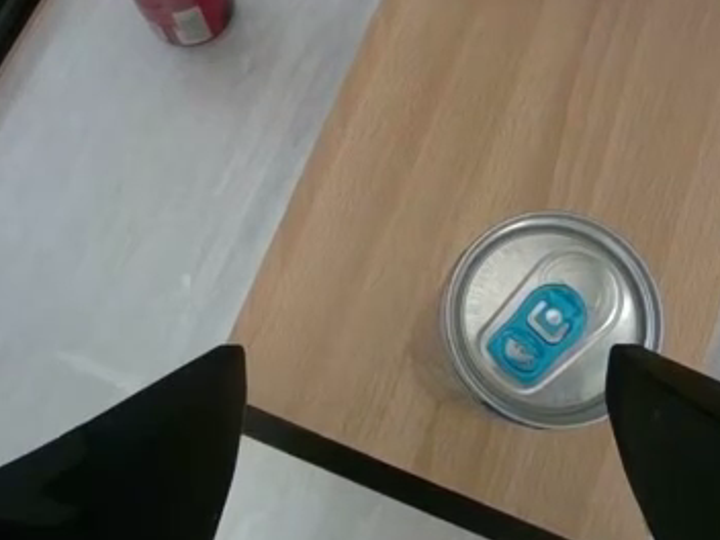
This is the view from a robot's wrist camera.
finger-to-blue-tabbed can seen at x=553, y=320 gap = 6 cm
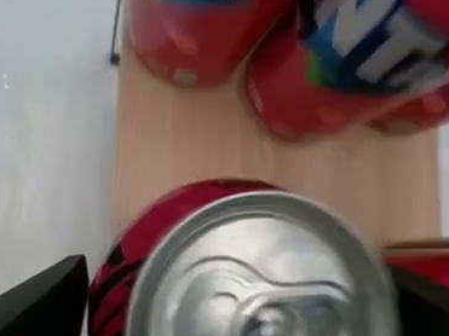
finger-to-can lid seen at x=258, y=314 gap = 4 cm
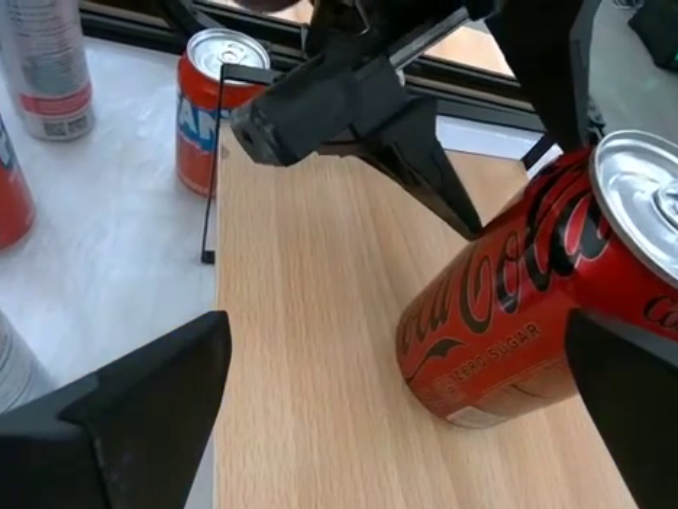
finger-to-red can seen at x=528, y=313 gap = 6 cm
